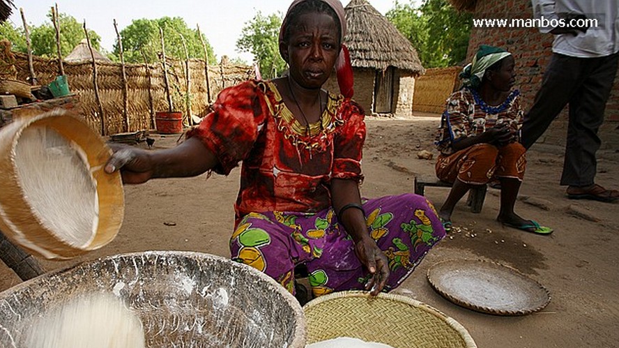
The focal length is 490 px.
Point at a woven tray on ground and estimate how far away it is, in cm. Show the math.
Location: (488, 286)
Edges: (426, 273), (549, 300)
Apparent size = √((549 - 426)² + (300 - 273)²) = 126 px
Actual size ≈ 41.0 cm
Depth = focal length · actual size / apparent size = 490 · 41.0 / 126 = 159.4 cm
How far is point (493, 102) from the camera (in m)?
2.066
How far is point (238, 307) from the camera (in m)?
0.916
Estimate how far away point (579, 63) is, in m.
2.295
